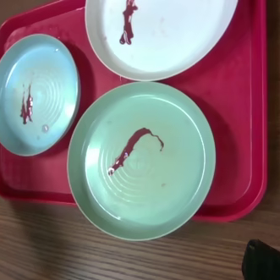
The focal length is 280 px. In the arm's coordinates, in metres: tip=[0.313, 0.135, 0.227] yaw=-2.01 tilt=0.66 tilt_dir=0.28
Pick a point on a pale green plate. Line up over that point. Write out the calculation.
Pale green plate: pixel (141, 159)
Spot straight below the gripper: (205, 196)
Error right in the picture: about -0.077 m
Error up in the picture: about 0.039 m
Picture right, in the arm's axes = (cos(yaw), sin(yaw)) = (cos(-2.01), sin(-2.01)) = (-0.425, -0.905)
Picture up, in the arm's axes = (-sin(yaw), cos(yaw)) = (0.905, -0.425)
Move = error right * picture right + error up * picture up = -0.077 * (-0.425, -0.905) + 0.039 * (0.905, -0.425) = (0.068, 0.053) m
Goal = tip + move = (0.313, 0.135) + (0.068, 0.053) = (0.381, 0.188) m
Length of the move = sqrt(0.068^2 + 0.053^2) = 0.086 m
Lined up to begin with (within 0.02 m)? 0.086 >= 0.02, so no
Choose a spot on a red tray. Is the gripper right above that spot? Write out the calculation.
Red tray: pixel (241, 181)
Spot straight below the gripper: (205, 196)
Error right in the picture: about 0.033 m
Error up in the picture: about 0.015 m
Picture right, in the arm's axes = (cos(yaw), sin(yaw)) = (cos(-2.01), sin(-2.01)) = (-0.425, -0.905)
Picture up, in the arm's axes = (-sin(yaw), cos(yaw)) = (0.905, -0.425)
Move = error right * picture right + error up * picture up = 0.033 * (-0.425, -0.905) + 0.015 * (0.905, -0.425) = (0.000, -0.036) m
Goal = tip + move = (0.313, 0.135) + (0.000, -0.036) = (0.313, 0.099) m
Length of the move = sqrt(0.000^2 + (-0.036)^2) = 0.036 m
Lined up (within 0.02 m)? 0.036 >= 0.02, so no
